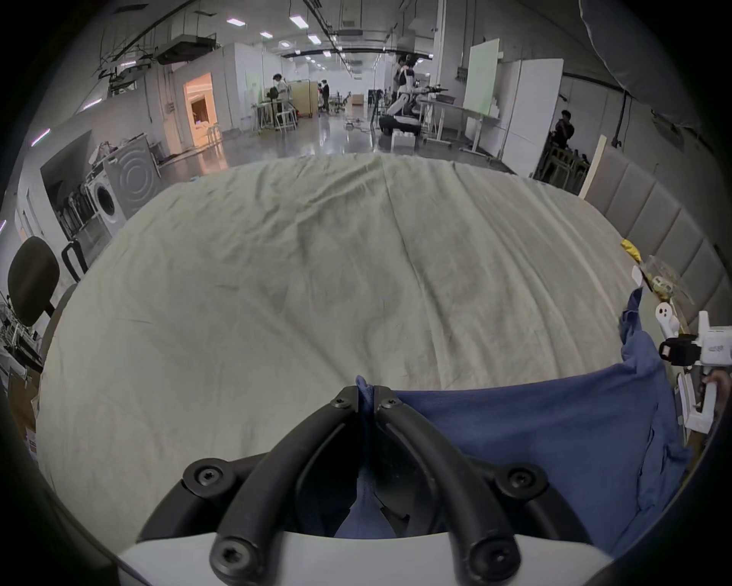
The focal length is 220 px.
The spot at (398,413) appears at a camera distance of 7.9 centimeters.
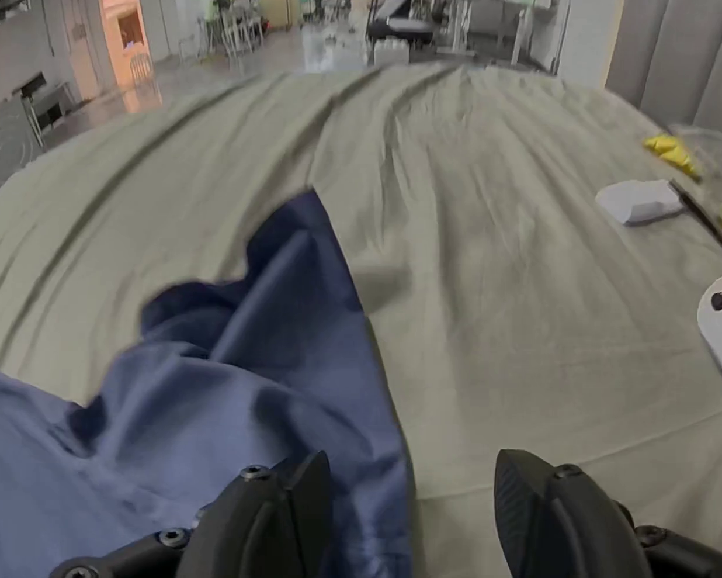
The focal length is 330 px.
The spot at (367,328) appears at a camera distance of 18.6 centimeters.
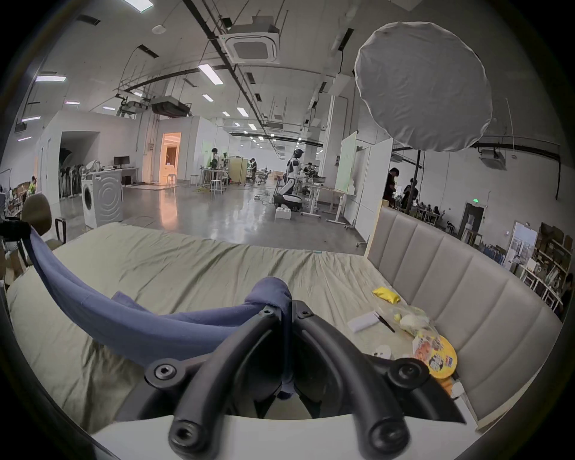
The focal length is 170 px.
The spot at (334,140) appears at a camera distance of 519.1 centimeters.
